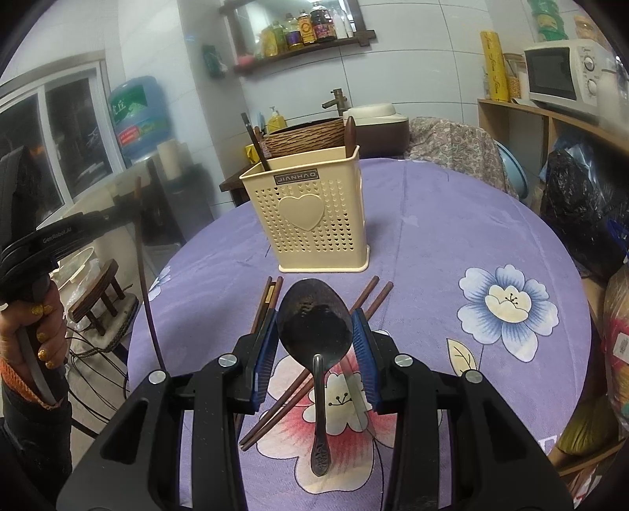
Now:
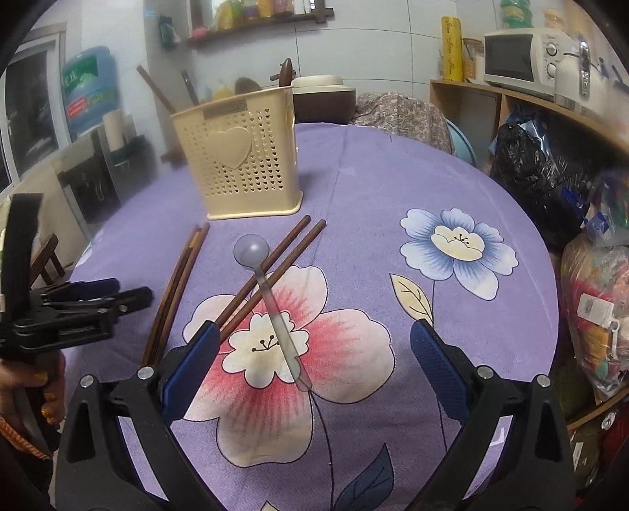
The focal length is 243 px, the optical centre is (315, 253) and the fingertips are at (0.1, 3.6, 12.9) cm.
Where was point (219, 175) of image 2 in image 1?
[292, 235]
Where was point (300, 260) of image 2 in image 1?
[371, 323]
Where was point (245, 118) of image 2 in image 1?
[318, 186]
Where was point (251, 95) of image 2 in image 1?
[322, 165]
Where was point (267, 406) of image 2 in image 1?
[339, 449]
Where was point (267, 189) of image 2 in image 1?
[338, 249]
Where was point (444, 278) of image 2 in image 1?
[492, 341]
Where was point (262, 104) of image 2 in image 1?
[333, 174]
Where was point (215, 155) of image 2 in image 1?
[288, 218]
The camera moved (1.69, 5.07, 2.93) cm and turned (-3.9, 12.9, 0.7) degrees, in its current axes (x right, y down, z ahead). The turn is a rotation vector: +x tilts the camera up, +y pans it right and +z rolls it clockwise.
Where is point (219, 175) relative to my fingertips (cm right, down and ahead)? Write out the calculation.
Match in image 1: (292, 235)
Lens distortion: too large to triangulate
Depth by eye ≈ 26.5 cm
Right of the camera ≈ -11.6 cm
Down from the camera ≈ -9.4 cm
Offset = (right, down, depth) - fingertips = (-11.6, -9.4, 26.5) - (0.1, 3.6, 12.9) = (-11.7, -13.0, 13.6) cm
Between the fingers? no
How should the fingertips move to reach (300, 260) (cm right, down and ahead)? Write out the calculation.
Match in image 1: (371, 323)
Lens distortion: too large to triangulate
Depth by eye ≈ 23.0 cm
Right of the camera = (x - centre x) × depth / focal length = (300 - 315) × 23.0 / 243 = -1.4 cm
Down from the camera = (y - centre y) × depth / focal length = (260 - 253) × 23.0 / 243 = 0.7 cm
Offset = (right, down, depth) - fingertips = (-1.4, 0.7, 23.0) - (0.1, 3.6, 12.9) = (-1.5, -2.9, 10.1) cm
Between the fingers? no
